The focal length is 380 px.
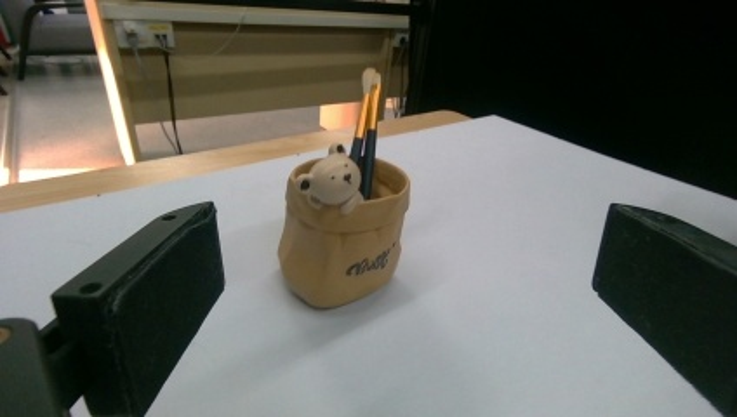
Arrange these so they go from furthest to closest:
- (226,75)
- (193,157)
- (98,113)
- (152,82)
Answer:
(98,113)
(226,75)
(152,82)
(193,157)

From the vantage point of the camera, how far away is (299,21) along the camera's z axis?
4.848 feet

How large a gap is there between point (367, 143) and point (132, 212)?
20.8 centimetres

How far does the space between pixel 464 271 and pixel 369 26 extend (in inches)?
63.25

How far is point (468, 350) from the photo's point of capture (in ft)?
0.752

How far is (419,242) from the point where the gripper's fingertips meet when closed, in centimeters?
21.0

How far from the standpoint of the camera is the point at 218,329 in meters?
0.223

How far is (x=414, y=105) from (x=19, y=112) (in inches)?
91.79

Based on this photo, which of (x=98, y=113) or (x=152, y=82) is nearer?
(x=152, y=82)

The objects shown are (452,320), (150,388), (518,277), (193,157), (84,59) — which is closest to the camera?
(150,388)

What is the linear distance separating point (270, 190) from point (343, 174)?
7.54 inches

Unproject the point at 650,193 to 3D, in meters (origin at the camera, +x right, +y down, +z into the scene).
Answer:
(0.339, -0.018, 0.448)

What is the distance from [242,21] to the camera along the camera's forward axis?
4.514ft

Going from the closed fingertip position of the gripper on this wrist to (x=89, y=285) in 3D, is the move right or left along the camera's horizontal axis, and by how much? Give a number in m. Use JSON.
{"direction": "left", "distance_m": 0.053}

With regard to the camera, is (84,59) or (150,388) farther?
(84,59)

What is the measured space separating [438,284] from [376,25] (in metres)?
1.640

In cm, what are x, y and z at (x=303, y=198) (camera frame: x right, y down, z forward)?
(-3.7, -0.6, 21.5)

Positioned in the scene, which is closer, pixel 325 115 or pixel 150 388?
pixel 150 388

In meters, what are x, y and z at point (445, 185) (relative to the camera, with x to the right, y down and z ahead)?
(0.085, -0.026, 0.417)

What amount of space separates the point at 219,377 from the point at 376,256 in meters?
0.109

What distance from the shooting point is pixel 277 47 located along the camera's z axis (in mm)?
1530

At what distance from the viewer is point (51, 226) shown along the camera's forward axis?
0.287 m

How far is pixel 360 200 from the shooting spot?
21.4cm

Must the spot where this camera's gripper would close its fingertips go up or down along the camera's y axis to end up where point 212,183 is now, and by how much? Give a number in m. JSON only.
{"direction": "up", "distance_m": 0.032}

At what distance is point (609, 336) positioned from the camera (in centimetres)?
25.0

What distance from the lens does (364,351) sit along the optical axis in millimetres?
220

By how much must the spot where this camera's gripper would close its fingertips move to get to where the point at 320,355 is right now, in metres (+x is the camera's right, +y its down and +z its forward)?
(-0.037, 0.076, 0.101)
